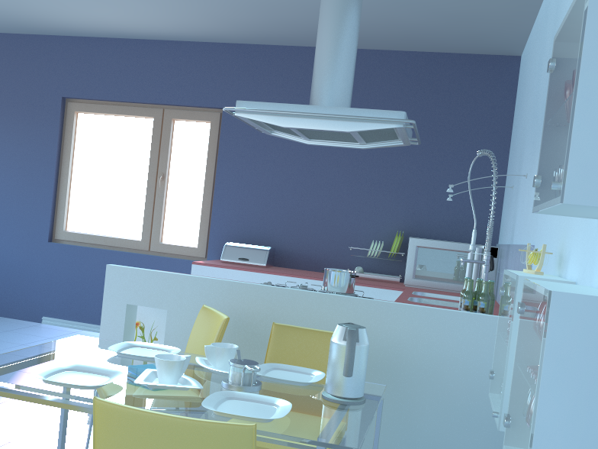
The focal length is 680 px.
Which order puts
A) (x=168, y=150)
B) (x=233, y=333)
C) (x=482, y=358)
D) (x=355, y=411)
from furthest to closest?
1. (x=168, y=150)
2. (x=233, y=333)
3. (x=482, y=358)
4. (x=355, y=411)

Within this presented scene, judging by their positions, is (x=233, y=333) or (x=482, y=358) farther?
(x=233, y=333)

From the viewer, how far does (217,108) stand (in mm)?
5556

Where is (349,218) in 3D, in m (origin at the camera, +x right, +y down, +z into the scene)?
(0.39, -0.05, 5.27)

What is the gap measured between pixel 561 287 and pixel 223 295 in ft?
6.31

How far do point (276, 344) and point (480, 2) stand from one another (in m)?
2.52

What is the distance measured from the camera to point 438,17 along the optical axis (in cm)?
438

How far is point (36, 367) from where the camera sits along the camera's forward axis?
6.45 ft

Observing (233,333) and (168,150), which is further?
(168,150)

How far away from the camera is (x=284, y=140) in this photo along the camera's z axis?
540 centimetres

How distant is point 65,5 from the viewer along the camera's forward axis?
195 inches

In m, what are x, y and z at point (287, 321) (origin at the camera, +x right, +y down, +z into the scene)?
(-0.05, 0.45, 3.10)

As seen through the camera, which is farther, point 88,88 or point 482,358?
point 88,88

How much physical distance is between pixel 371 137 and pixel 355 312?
3.06 ft

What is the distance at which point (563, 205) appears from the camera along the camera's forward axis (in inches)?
54.7

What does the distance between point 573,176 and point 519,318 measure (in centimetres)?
55

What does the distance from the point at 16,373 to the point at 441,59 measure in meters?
4.12

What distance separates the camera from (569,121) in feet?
4.41

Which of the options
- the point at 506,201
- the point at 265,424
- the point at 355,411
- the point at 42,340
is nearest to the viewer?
the point at 265,424

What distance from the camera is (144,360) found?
2.22m

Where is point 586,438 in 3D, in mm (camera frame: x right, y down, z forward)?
(553, 412, 1306)

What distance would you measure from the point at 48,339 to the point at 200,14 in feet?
8.90

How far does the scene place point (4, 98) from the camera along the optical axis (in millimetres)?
5952
